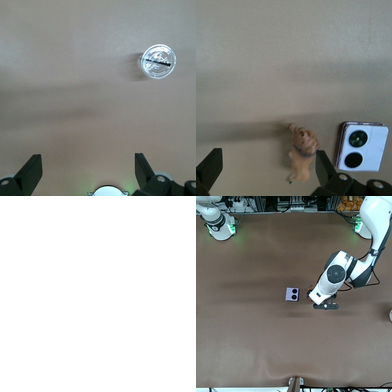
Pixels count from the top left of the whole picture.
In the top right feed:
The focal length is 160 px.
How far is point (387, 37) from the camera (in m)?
0.24
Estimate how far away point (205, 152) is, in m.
0.26
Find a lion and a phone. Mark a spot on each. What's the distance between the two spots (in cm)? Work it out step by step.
Lion: pixel (302, 153), depth ≈ 20.9 cm
Phone: pixel (362, 146), depth ≈ 25.7 cm
Gap in the image plane ≈ 10.5 cm
Depth gap = 25.7 − 20.9 = 4.8 cm
Straight-line distance = √(gap in the image plane² + depth gap²) = √(10.5² + 4.8²) = 11.5 cm
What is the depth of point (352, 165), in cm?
26.6
